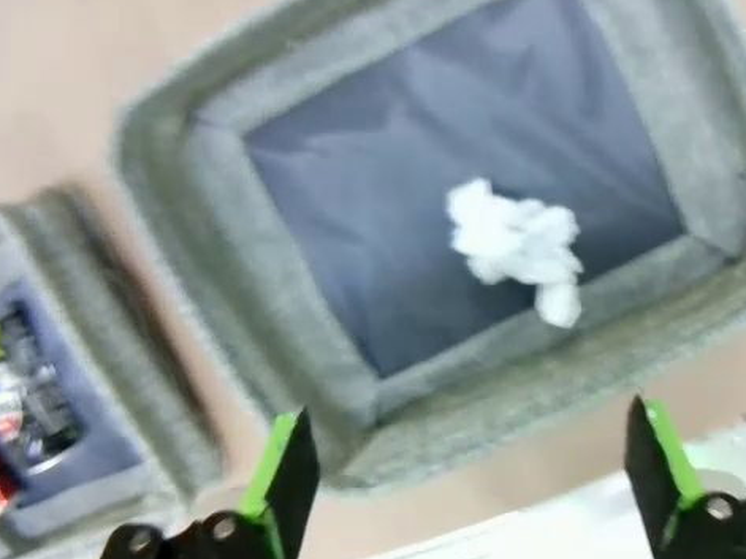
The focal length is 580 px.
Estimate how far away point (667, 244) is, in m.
0.314
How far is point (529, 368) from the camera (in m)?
0.311
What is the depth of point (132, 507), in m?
0.353
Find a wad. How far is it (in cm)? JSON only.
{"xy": [520, 244], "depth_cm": 28.7}
